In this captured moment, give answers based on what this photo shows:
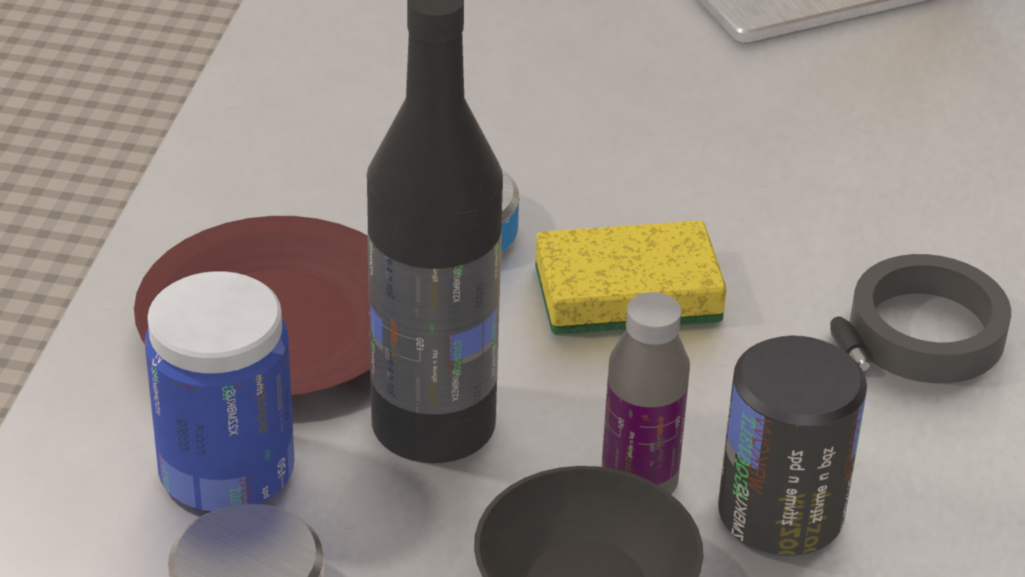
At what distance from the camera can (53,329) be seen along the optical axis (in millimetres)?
2698

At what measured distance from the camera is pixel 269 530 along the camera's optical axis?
1247 mm

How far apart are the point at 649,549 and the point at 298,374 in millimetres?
255

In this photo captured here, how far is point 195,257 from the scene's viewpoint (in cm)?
146.2

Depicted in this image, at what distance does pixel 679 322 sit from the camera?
1252 millimetres

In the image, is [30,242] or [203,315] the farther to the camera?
[30,242]

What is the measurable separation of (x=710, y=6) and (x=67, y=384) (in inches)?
23.94

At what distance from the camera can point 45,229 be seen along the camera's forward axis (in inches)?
111.97

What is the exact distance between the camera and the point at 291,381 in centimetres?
137.5

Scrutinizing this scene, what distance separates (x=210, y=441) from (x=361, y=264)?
0.24 metres

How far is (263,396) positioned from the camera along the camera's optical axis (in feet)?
4.12

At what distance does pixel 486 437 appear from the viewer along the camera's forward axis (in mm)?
1352

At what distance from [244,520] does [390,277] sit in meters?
0.16

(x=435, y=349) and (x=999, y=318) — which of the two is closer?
(x=435, y=349)

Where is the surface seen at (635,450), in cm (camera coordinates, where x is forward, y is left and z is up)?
(129.2, -7.1, -9.3)

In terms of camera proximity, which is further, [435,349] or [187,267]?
[187,267]

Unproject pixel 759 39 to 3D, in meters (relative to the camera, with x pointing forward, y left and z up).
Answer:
(1.699, -0.187, 0.188)
